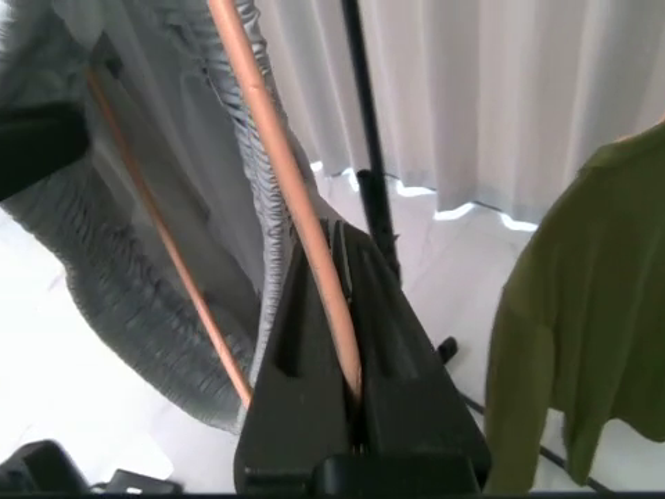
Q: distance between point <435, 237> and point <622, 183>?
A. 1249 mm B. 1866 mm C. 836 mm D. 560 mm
A
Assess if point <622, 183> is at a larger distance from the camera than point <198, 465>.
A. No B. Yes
A
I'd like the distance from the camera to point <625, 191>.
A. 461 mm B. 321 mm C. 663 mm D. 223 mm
B
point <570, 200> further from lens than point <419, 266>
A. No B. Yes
A
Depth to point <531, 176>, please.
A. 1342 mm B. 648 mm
A
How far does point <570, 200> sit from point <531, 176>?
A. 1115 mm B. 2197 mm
A
